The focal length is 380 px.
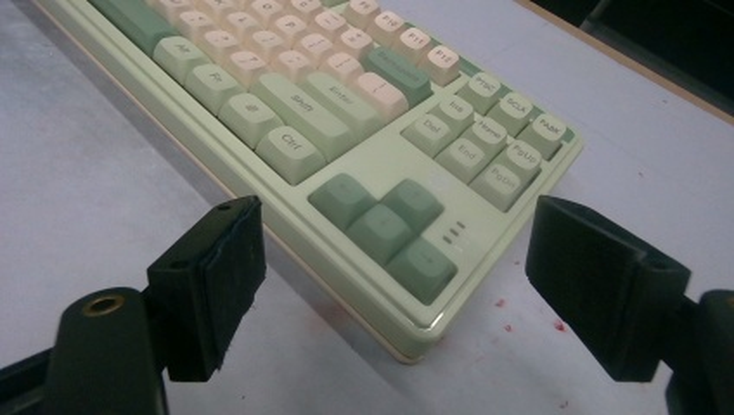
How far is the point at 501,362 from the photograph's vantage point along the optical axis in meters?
0.142

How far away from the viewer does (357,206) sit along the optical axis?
0.135m

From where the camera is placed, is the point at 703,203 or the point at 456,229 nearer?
the point at 456,229

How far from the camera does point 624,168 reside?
0.810 feet

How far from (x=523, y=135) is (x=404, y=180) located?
7.3 centimetres

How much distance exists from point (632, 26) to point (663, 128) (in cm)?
135.4

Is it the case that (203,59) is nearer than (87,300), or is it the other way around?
(87,300)

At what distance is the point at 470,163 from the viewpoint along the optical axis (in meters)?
0.159

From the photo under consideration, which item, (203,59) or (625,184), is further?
(625,184)

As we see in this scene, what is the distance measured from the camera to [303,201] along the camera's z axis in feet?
0.452

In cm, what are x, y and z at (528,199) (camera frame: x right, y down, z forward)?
(7.1, -0.4, 16.2)

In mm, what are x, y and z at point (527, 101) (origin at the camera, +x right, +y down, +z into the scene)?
(80, -53, 185)

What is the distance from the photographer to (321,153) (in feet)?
0.488

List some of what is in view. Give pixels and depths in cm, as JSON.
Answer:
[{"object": "green arrow keys", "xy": [386, 227], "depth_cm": 13.0}]

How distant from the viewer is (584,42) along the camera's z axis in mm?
373

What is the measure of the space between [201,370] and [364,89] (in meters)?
0.138

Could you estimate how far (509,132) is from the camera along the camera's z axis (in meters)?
0.184

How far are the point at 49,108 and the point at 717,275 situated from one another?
13.47 inches
